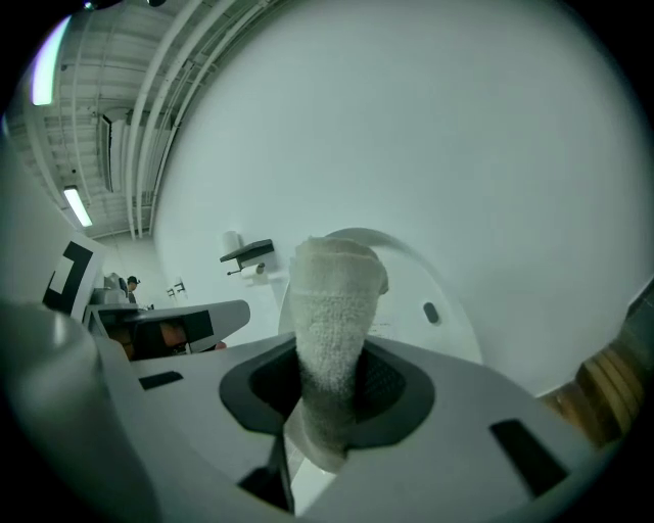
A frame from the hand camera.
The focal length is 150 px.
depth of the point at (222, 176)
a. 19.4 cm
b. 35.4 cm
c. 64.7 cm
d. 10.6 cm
c
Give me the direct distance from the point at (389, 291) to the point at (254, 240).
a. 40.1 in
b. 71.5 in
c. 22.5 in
c
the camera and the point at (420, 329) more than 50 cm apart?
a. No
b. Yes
a
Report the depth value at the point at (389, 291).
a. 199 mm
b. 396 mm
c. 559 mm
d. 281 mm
d
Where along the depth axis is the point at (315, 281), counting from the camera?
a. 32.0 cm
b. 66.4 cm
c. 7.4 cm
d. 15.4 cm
c
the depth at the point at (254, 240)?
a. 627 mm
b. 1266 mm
a
